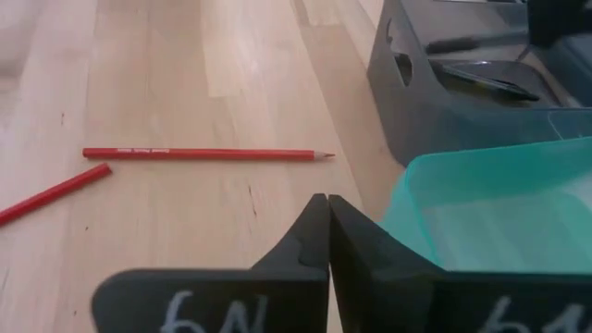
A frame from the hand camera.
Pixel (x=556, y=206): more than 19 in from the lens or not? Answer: Nope.
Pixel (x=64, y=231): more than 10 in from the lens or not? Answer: Nope.
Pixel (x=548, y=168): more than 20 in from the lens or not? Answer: Nope.
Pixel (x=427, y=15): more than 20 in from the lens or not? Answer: Nope.
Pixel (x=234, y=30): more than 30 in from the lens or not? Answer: Nope.
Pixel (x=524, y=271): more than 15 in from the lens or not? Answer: Nope.
